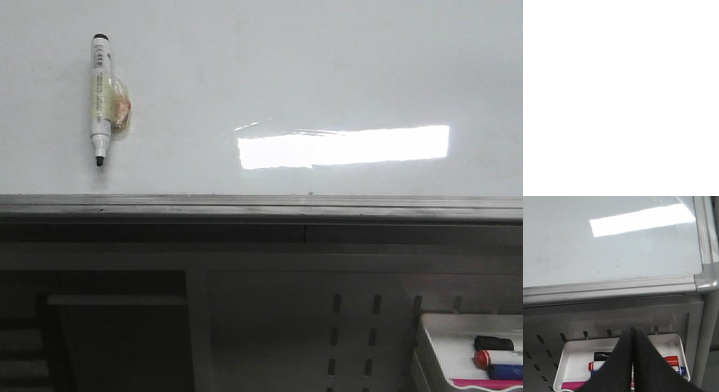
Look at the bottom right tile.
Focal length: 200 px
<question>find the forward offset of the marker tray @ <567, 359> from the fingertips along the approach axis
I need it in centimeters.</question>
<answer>roughly 18.6 cm</answer>
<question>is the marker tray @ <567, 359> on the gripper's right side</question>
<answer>nope</answer>
